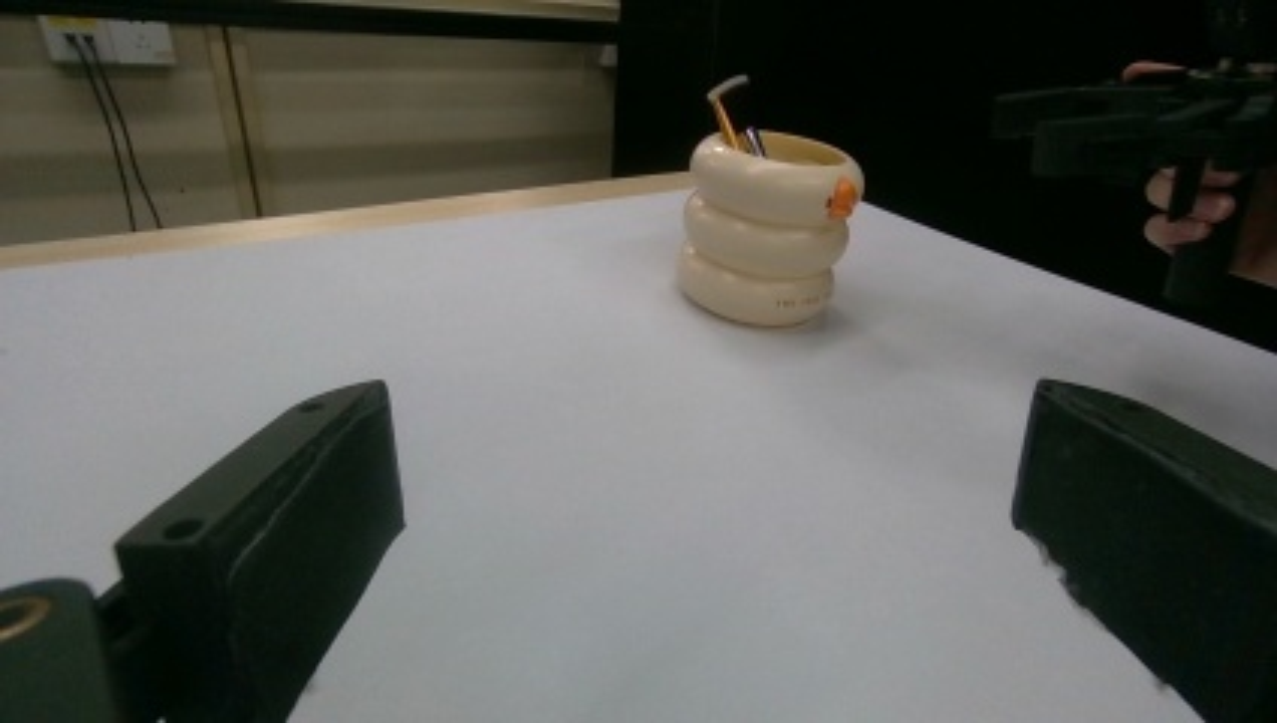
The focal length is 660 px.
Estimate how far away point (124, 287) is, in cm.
34.7
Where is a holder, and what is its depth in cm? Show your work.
Location: (772, 227)
Opposite edges: (684, 208), (845, 249)
Size in pixels = √((845 − 684)² + (249 − 208)²) = 166 px
True size ≈ 9.8 cm
Depth = focal length × true size / size in pixels = 660 × 9.8 / 166 = 39.0 cm
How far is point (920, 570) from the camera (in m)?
0.246
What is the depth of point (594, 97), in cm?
185.4
